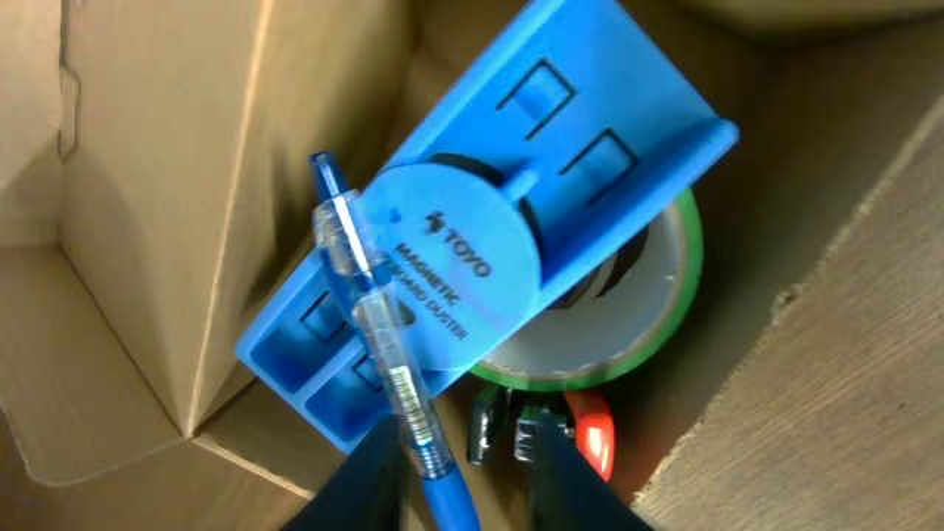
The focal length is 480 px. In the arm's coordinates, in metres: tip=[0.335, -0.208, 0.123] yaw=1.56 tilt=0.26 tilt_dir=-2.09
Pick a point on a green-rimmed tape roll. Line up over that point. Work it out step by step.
Green-rimmed tape roll: pixel (581, 344)
Going straight down, the gripper lands at: (496, 361)
Gap right in the image ≈ 0.022 m
Gap up in the image ≈ -0.010 m (measured parallel to the ground, though from here the point appears above the landing spot)
Image right, in the arm's axes = (cos(yaw), sin(yaw)) = (cos(1.56), sin(1.56)) = (0.011, 1.000)
Image up, in the arm's axes = (-sin(yaw), cos(yaw)) = (-1.000, 0.011)
Move = gap right × image right + gap up × image up = 0.022 × (0.011, 1.000) + (-0.010) × (-1.000, 0.011) = (0.010, 0.022) m
Target = tip + move = (0.335, -0.208) + (0.010, 0.022) = (0.345, -0.186) m
Distance to move = √(0.010² + 0.022²) = 0.024 m
Already lined up (within 0.02 m)? 0.024 ≥ 0.02, so no
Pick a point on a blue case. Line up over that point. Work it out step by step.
Blue case: pixel (571, 133)
Going straight down, the gripper lands at: (496, 361)
Gap right in the image ≈ 0.014 m
Gap up in the image ≈ 0.056 m
Image right, in the arm's axes = (cos(yaw), sin(yaw)) = (cos(1.56), sin(1.56)) = (0.011, 1.000)
Image up, in the arm's axes = (-sin(yaw), cos(yaw)) = (-1.000, 0.011)
Move = gap right × image right + gap up × image up = 0.014 × (0.011, 1.000) + 0.056 × (-1.000, 0.011) = (-0.056, 0.015) m
Target = tip + move = (0.335, -0.208) + (-0.056, 0.015) = (0.279, -0.193) m
Distance to move = √((-0.056)² + 0.015²) = 0.058 m
Already lined up (within 0.02 m)? 0.058 ≥ 0.02, so no
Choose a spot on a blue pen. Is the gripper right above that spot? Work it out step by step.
Blue pen: pixel (362, 286)
Going straight down, the gripper lands at: (496, 361)
Gap right in the image ≈ -0.030 m
Gap up in the image ≈ 0.022 m
Image right, in the arm's axes = (cos(yaw), sin(yaw)) = (cos(1.56), sin(1.56)) = (0.011, 1.000)
Image up, in the arm's axes = (-sin(yaw), cos(yaw)) = (-1.000, 0.011)
Move = gap right × image right + gap up × image up = -0.030 × (0.011, 1.000) + 0.022 × (-1.000, 0.011) = (-0.022, -0.030) m
Target = tip + move = (0.335, -0.208) + (-0.022, -0.030) = (0.313, -0.238) m
Distance to move = √((-0.022)² + (-0.030)²) = 0.037 m
Lined up (within 0.02 m)? 0.037 ≥ 0.02, so no
